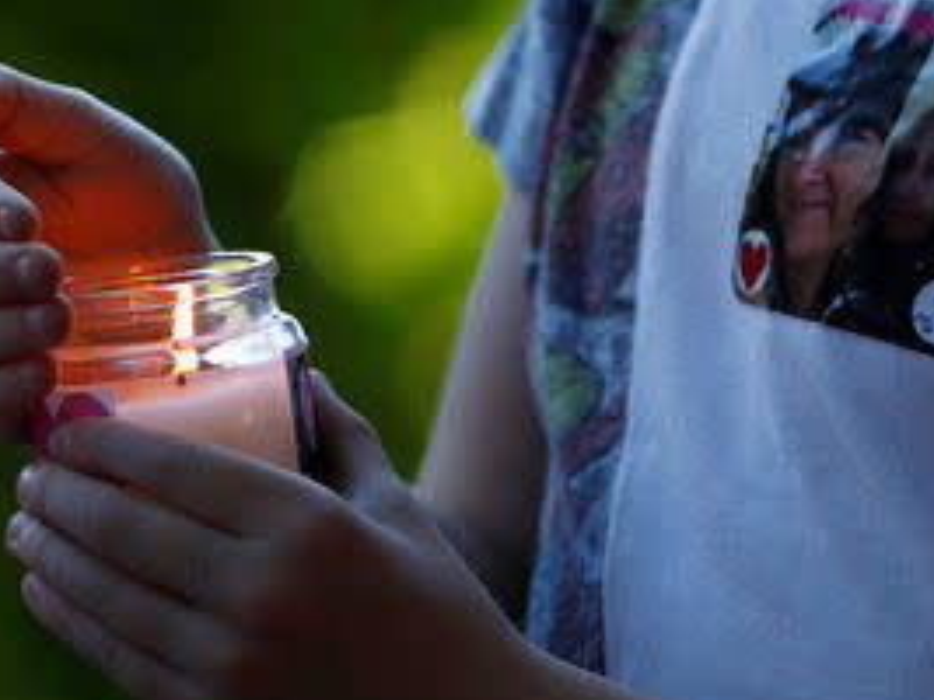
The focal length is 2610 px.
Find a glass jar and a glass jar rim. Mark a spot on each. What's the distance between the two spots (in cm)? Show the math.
Glass jar: at (187, 358), depth ≈ 66.5 cm
Glass jar rim: at (180, 274), depth ≈ 70.6 cm
Difference in the image plane ≈ 2.5 cm
Depth difference = 70.6 - 66.5 = 4.1 cm
Total distance = √(difference in the image plane² + depth difference²) = √(2.5² + 4.1²) = 4.8 cm
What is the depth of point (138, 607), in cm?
62.6
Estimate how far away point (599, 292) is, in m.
0.817
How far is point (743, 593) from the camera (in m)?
0.716
